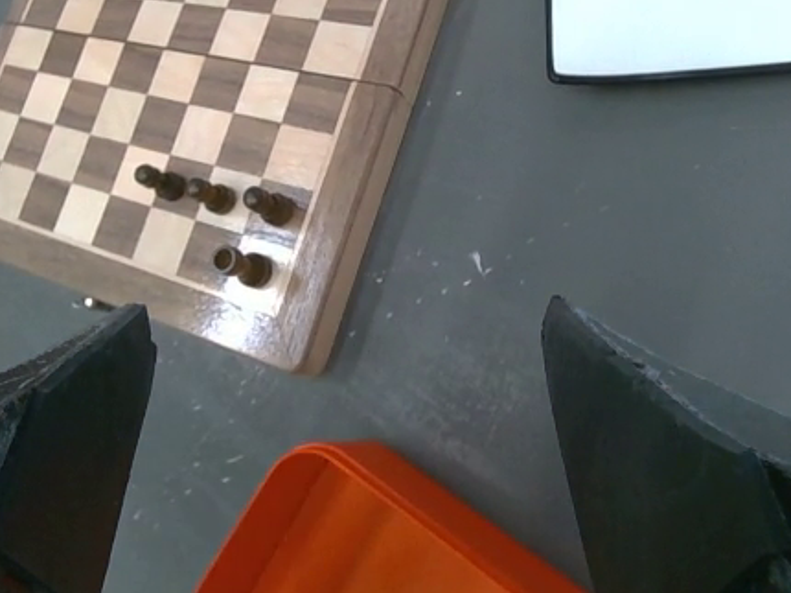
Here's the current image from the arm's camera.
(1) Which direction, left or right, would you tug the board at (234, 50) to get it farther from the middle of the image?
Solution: Left
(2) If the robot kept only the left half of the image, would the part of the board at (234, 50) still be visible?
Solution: Yes
